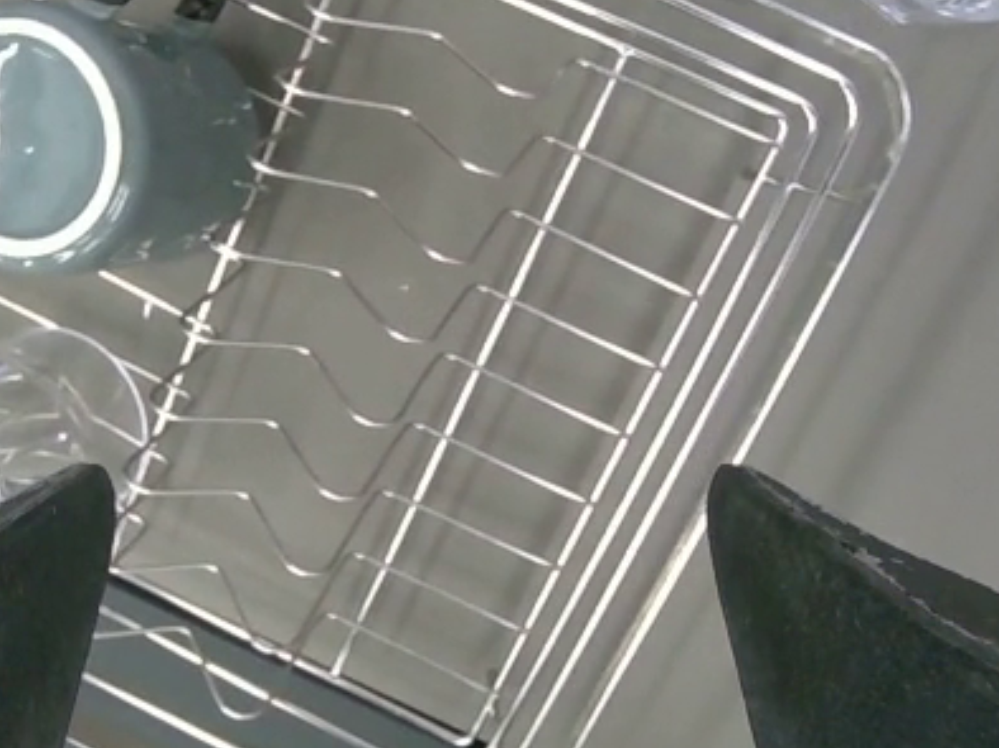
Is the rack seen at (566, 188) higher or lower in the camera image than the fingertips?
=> higher
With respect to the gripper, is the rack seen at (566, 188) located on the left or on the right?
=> right
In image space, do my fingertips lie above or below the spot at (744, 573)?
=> above
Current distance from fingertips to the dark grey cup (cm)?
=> 19.5 cm
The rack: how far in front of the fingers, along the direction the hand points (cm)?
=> 21.5 cm
